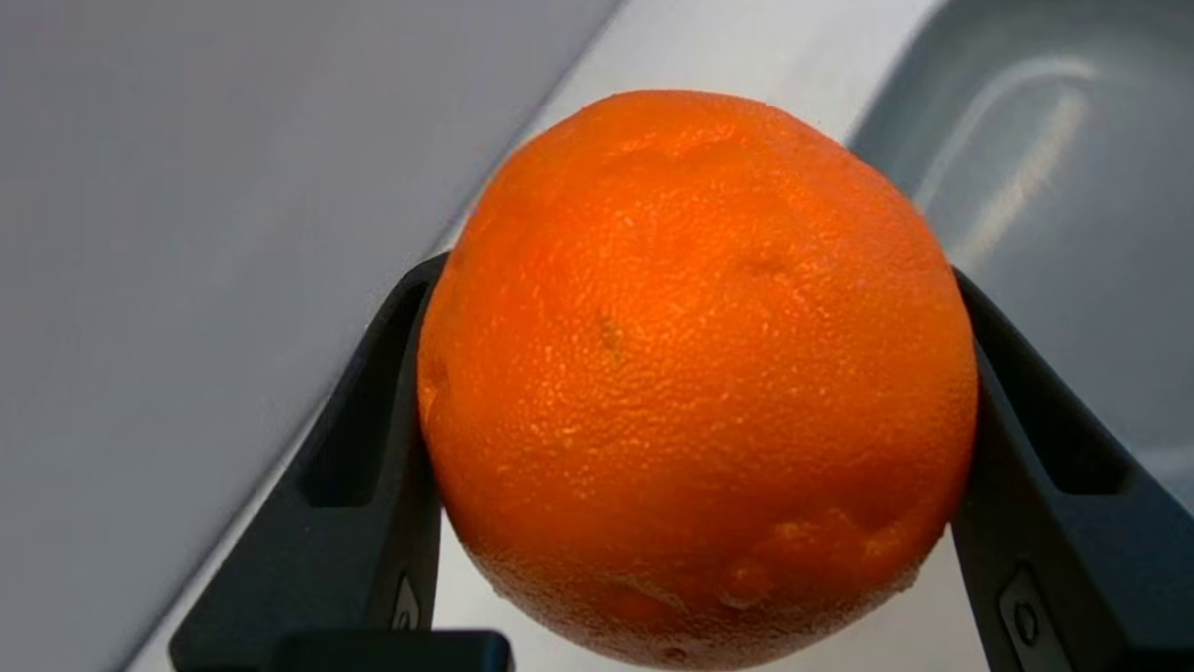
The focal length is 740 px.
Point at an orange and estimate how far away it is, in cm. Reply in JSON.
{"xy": [698, 350], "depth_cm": 6.9}
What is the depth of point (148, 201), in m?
0.176
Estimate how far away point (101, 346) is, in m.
0.190
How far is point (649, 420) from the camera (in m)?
0.068
